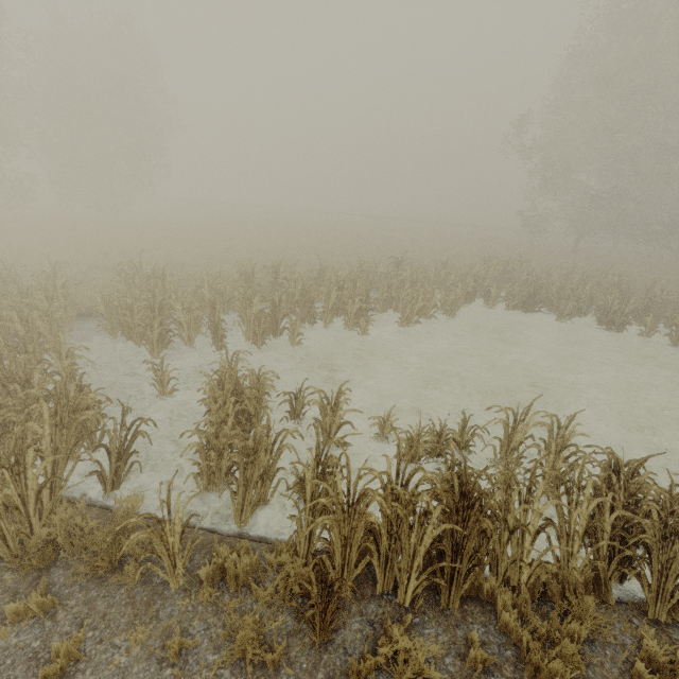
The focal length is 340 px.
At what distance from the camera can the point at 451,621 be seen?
3980mm

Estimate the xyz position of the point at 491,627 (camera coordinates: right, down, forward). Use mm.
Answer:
(1772, 3352, 3951)

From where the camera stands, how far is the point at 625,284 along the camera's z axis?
16.6 m

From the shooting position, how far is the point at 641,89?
22.1 m

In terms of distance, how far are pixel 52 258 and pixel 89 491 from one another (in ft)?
53.8

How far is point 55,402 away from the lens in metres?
4.73

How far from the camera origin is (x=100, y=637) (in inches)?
143

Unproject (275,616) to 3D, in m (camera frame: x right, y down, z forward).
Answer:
(-0.74, 3.18, 3.90)

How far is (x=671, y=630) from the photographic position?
4.09 meters

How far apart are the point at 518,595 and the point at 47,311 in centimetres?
1132

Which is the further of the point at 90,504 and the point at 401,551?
the point at 90,504

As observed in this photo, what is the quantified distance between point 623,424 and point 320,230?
2749 cm

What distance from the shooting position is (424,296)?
535 inches

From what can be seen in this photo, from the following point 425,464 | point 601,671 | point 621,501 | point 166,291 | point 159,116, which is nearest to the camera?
point 601,671

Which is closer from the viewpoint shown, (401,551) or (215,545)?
(401,551)

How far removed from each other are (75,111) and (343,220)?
26.1 meters

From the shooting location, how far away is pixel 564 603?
3.96m

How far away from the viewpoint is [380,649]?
10.7ft

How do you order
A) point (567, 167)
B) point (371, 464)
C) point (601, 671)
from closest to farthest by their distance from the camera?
point (601, 671)
point (371, 464)
point (567, 167)

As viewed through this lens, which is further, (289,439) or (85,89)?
(85,89)

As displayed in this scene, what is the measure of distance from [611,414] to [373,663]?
953cm

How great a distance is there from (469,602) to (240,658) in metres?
2.72
